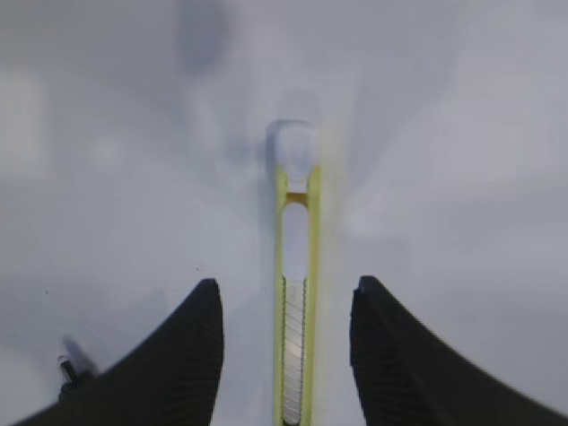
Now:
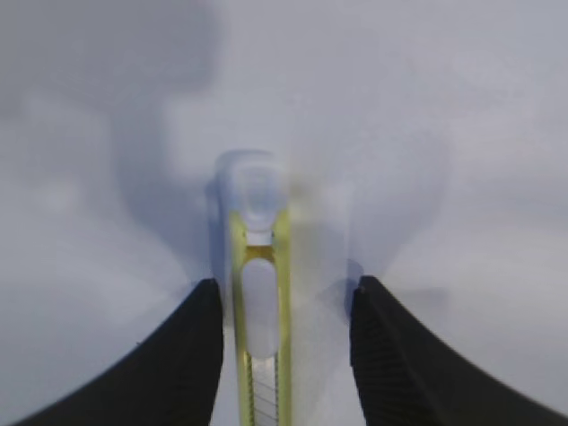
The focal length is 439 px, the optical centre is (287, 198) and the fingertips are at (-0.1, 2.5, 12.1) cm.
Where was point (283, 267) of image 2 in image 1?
[314, 215]
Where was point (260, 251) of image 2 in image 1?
[297, 197]
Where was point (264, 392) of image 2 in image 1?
[293, 312]
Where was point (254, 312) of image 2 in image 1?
[289, 245]
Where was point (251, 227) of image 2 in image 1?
[291, 178]
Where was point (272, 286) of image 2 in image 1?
[305, 225]
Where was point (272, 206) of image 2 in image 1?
[308, 161]
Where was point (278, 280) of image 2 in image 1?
[310, 223]
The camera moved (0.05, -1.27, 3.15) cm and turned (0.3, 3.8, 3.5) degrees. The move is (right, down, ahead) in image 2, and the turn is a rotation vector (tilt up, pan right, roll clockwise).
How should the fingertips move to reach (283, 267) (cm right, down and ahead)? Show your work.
In image 1: (314, 215)
Lens distortion: small
Without the rotation = (314, 215) rotated by (-0.3, -3.8, -3.5) degrees = (286, 216)
Disparity in y = 216 - 267 = -51 px
Pixels from centre = 216 - 198 = 18 px
Depth = (focal length × move down - pixels from centre × move ahead) / disparity = (439 × (-1.27) - 18 × 3.15) / (-51) = (-557.53 - 56.7) / (-51) = -614.23 / (-51) = 12.0 cm
Right of the camera = (x - centre x) × depth / focal length = (283 - 287) × 12.0 / 439 = -0.1 cm
Down from the camera = (y - centre y) × depth / focal length = (267 - 198) × 12.0 / 439 = 1.9 cm
Offset = (right, down, depth) - fingertips = (-0.1, 1.9, 12.0) - (-0.1, 2.5, 12.1) = (0.0, -0.6, -0.1) cm
Would closing now pinch that exact spot? yes
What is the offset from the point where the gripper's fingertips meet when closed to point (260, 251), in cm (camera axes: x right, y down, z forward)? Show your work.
In image 1: (297, 197)
Lens distortion: small
Without the rotation = (297, 197) rotated by (-0.3, -3.8, -3.5) degrees = (268, 200)
Disparity in y = 200 - 251 = -51 px
Pixels from centre = 200 - 198 = 2 px
Depth = (focal length × move down - pixels from centre × move ahead) / disparity = (439 × (-1.27) - 2 × 3.15) / (-51) = (-557.53 - 6.3) / (-51) = -563.83 / (-51) = 11.1 cm
Right of the camera = (x - centre x) × depth / focal length = (260 - 287) × 11.1 / 439 = -0.7 cm
Down from the camera = (y - centre y) × depth / focal length = (251 - 198) × 11.1 / 439 = 1.3 cm
Offset = (right, down, depth) - fingertips = (-0.7, 1.3, 11.1) - (-0.1, 2.5, 12.1) = (-0.6, -1.2, -1.0) cm
Would closing now pinch that exact spot? maybe
